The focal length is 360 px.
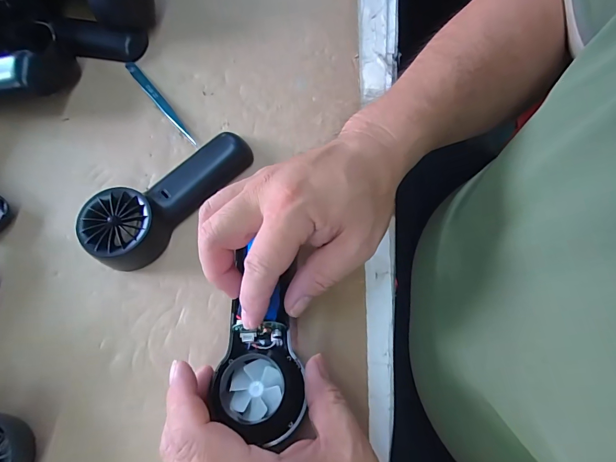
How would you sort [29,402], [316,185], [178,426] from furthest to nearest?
[29,402], [316,185], [178,426]

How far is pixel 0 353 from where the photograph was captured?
10.46 inches

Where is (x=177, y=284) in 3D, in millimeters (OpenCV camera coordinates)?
(-104, 43, 287)

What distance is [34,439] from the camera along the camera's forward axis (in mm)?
248

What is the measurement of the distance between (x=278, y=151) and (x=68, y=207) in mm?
186

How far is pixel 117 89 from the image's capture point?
350 millimetres

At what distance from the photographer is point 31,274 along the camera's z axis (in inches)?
11.39

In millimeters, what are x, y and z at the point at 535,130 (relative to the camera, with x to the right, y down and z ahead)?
(158, -69, 250)

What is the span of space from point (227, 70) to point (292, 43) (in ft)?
0.235

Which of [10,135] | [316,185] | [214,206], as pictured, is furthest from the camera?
[10,135]

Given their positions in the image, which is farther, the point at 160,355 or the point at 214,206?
the point at 160,355

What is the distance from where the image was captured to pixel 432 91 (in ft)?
0.847

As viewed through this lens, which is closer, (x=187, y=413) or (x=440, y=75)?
(x=187, y=413)

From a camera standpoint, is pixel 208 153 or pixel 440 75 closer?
pixel 440 75

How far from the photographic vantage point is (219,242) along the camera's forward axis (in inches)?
8.47

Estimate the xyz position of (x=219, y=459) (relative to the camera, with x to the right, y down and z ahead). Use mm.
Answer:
(-41, 107, 168)

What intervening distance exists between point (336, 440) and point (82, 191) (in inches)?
11.10

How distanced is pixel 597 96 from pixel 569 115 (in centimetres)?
1.7

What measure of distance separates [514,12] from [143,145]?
320mm

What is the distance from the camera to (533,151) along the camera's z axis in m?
0.240

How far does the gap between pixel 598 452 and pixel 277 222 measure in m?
0.187

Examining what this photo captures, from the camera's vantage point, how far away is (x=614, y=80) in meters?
0.202

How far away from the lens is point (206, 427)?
176 mm
